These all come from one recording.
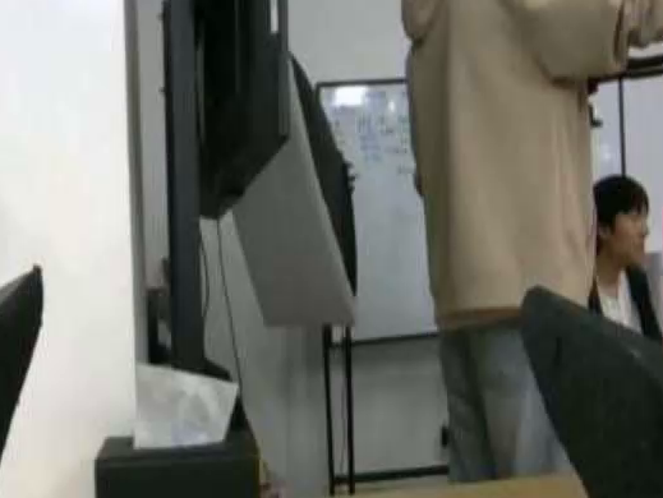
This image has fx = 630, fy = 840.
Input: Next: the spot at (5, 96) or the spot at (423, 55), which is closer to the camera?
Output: The spot at (5, 96).
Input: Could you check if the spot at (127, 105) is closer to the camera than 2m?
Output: Yes.
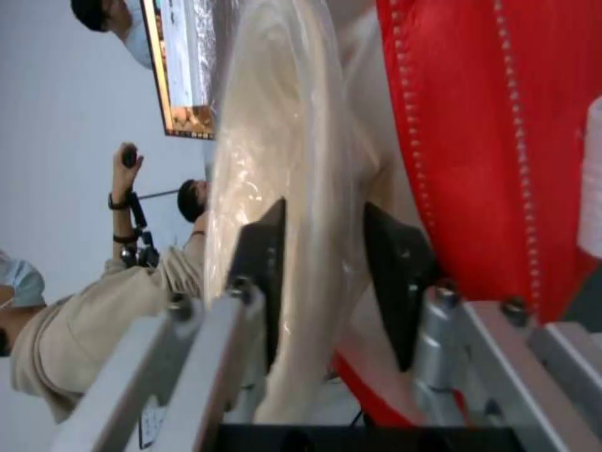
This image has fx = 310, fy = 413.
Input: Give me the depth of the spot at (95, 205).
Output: Approx. 2.90m.
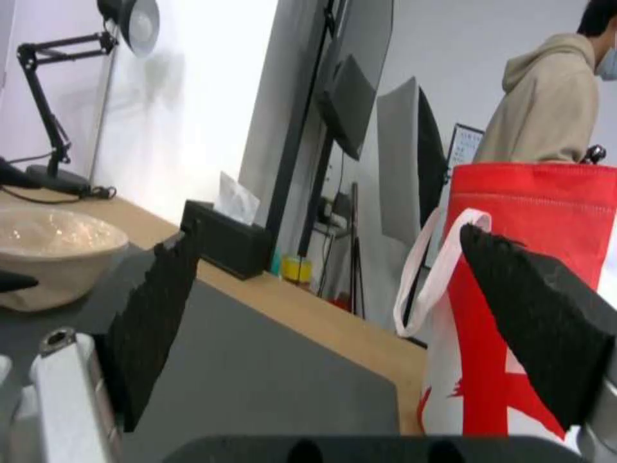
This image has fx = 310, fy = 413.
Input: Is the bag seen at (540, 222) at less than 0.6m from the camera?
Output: Yes.
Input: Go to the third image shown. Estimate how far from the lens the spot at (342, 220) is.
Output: Approx. 2.81m.
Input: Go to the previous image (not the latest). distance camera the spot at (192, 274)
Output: Approx. 0.88m.
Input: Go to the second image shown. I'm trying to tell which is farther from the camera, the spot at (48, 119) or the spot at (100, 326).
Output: The spot at (48, 119).
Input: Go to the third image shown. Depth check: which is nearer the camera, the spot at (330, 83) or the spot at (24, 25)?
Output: The spot at (330, 83).
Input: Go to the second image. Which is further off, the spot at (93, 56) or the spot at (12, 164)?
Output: The spot at (93, 56).
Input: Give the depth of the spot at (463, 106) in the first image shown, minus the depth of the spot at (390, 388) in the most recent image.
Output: 0.92m.
